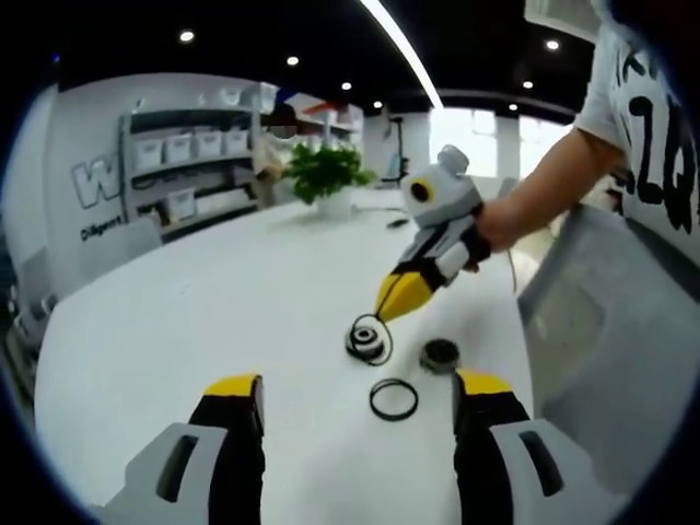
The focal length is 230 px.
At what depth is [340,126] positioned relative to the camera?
3.50 m

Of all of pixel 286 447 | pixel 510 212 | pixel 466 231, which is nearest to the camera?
pixel 286 447

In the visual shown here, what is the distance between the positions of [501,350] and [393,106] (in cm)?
586.3

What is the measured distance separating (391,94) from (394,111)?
0.68 meters

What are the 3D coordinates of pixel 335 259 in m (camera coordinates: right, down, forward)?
(-0.044, -0.019, 0.502)

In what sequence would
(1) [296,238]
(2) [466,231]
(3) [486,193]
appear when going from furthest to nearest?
(3) [486,193], (1) [296,238], (2) [466,231]

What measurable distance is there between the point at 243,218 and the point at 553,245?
1244 millimetres

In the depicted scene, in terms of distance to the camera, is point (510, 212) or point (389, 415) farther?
point (510, 212)

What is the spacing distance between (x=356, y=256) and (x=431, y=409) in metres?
0.38

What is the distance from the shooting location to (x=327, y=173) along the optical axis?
31.18 inches

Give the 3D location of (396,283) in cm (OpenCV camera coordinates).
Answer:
(3.7, 1.4, 20.6)

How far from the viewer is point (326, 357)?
0.24m

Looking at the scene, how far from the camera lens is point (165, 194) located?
1.78m

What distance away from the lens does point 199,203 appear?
6.479 feet

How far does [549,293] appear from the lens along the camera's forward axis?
26.3 cm

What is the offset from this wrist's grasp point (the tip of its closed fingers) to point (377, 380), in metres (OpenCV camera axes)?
(0.019, 0.051, 0.095)

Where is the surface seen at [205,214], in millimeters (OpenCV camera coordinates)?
(-1524, -545, 1965)

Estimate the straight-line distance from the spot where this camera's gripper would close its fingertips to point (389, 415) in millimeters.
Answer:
90

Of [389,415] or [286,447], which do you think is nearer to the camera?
[286,447]

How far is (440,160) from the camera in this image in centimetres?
22.1

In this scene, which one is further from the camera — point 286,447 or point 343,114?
point 343,114

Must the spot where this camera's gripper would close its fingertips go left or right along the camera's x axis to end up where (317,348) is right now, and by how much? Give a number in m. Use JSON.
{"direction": "left", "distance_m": 0.047}

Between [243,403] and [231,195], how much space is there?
274.9cm

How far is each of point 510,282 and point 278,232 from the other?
27.20 inches

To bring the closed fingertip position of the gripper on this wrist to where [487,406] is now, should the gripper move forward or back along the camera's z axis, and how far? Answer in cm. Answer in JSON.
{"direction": "back", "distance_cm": 4.7}

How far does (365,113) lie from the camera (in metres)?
4.55

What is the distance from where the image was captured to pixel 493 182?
13.376ft
